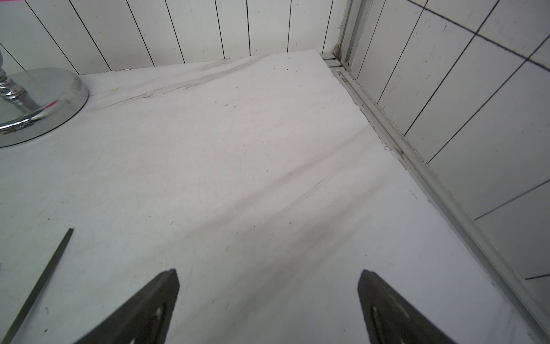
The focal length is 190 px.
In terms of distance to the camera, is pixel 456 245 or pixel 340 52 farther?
pixel 340 52

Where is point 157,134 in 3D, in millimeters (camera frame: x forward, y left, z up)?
(255, 147, 46)

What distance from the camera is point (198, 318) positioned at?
138 mm

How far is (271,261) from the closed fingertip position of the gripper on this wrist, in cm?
6.9

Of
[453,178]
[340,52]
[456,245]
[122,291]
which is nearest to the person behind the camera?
[122,291]

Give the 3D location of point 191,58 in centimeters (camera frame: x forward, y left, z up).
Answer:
(37.1, 14.9, 20.3)

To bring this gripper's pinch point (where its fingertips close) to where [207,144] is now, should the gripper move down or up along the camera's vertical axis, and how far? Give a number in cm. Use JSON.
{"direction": "up", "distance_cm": 8.3}

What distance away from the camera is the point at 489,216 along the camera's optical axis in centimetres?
20.1

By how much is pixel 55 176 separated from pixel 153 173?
110 mm

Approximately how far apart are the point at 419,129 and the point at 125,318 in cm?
35.9

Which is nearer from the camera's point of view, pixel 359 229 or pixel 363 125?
pixel 359 229

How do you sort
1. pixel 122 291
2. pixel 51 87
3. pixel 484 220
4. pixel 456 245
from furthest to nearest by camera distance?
pixel 51 87
pixel 484 220
pixel 456 245
pixel 122 291

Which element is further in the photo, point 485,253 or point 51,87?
point 51,87

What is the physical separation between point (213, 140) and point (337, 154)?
15.7cm

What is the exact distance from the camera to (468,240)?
190 mm

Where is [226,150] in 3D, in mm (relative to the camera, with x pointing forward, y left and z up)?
(238, 52, 25)

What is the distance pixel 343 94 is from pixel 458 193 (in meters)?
0.20

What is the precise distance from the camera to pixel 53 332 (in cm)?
13.3

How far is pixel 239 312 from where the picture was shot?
140mm

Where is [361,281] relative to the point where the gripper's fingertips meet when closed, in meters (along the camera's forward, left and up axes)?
(0.000, -0.045, 0.000)

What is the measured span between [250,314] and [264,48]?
15.53 inches

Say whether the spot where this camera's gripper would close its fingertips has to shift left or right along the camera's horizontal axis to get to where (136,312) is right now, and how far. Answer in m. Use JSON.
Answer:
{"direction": "left", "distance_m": 0.047}

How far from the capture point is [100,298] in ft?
0.47

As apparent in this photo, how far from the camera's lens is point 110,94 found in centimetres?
31.1

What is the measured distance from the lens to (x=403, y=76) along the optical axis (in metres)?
0.30

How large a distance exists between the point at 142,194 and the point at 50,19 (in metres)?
0.36

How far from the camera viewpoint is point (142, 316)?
0.07 metres
